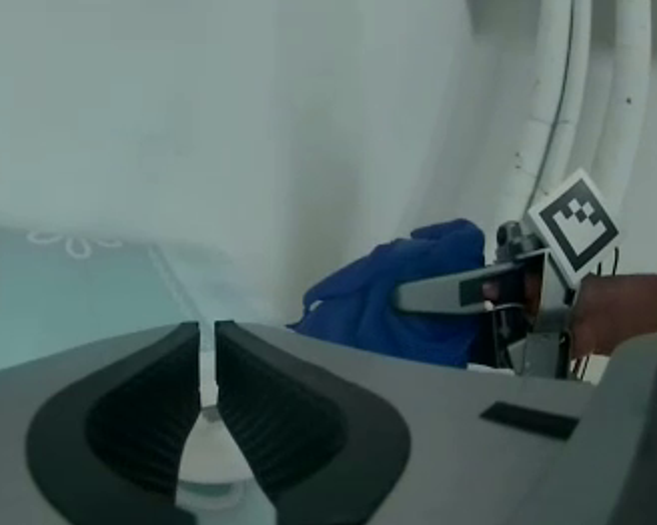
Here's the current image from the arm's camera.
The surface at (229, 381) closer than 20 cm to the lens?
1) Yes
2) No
1
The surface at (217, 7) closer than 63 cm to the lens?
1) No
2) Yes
2
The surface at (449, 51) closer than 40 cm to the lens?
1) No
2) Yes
1
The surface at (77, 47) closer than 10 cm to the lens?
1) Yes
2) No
2
